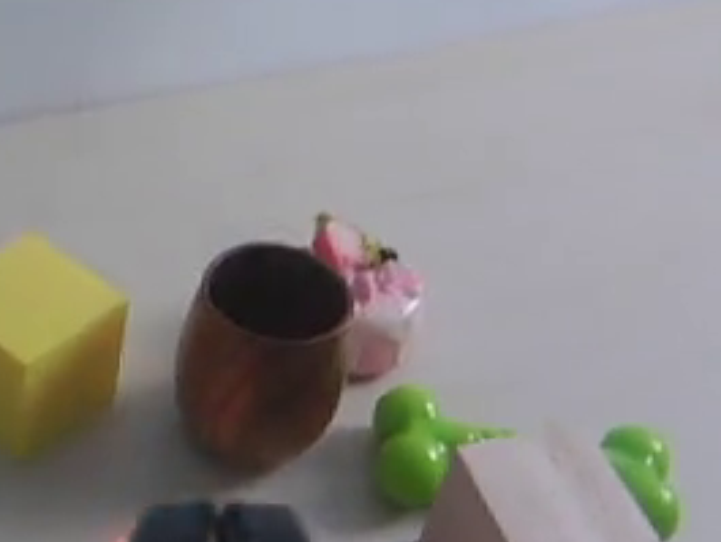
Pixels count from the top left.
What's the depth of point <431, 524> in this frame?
22.2 inches

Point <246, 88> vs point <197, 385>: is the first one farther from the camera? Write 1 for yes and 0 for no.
1

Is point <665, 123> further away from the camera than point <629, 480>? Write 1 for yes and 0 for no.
1

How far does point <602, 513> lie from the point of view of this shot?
20.8 inches

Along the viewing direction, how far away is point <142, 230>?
27.2 inches

